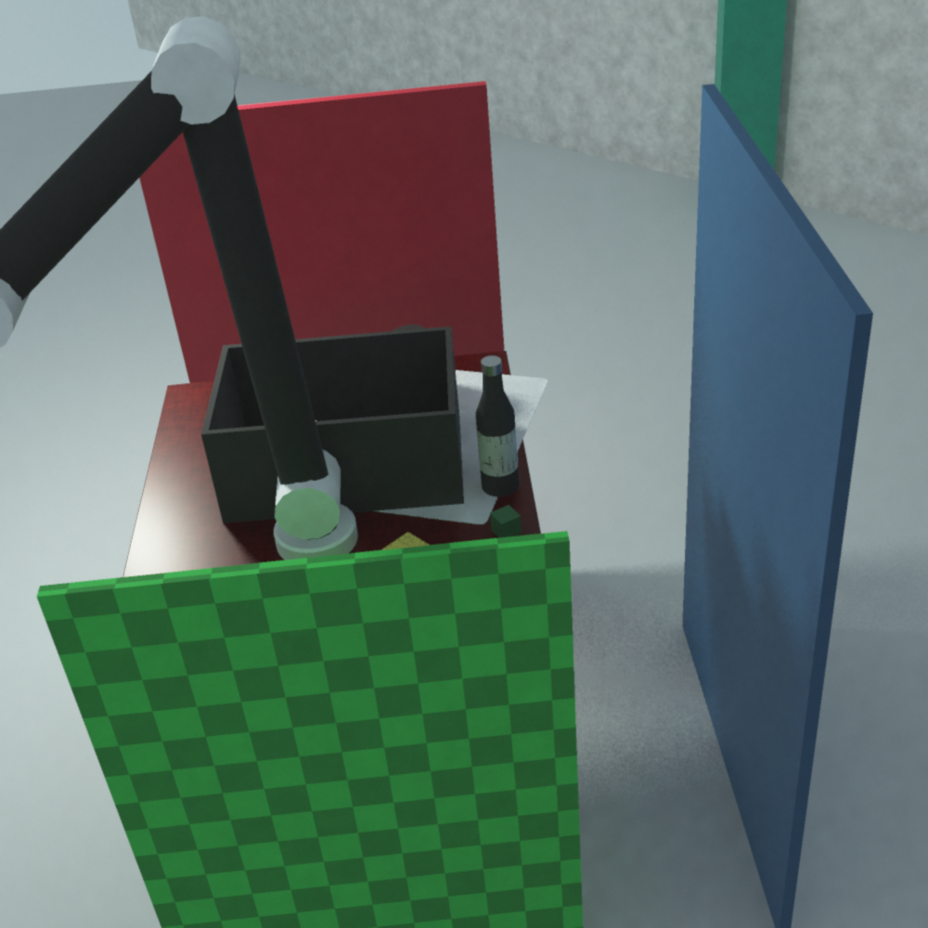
the bottle at column 496, row 433 distance to camera	1.87 metres
the block at column 506, row 522 distance to camera	1.84 metres
the spot at pixel column 208, row 439 distance to camera	1.85 metres
the spot at pixel column 22, row 684 distance to camera	2.77 metres
the spot at pixel column 239, row 388 distance to camera	2.09 metres
the spot at pixel column 342, row 482 distance to camera	1.90 metres
